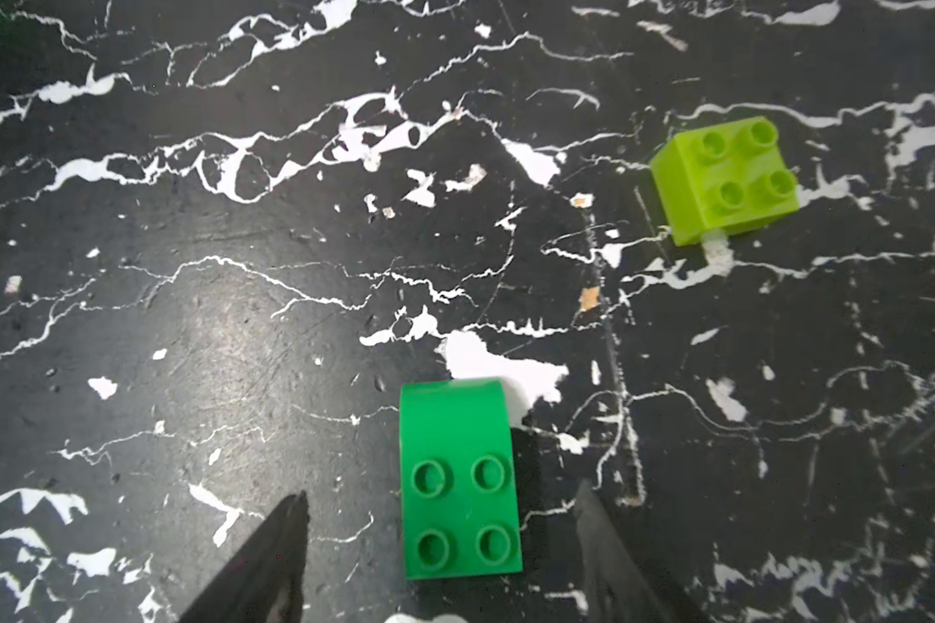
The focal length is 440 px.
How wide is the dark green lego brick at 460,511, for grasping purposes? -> I'd put it at 1.2 inches.
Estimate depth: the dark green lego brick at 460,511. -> Around 4.5 inches.
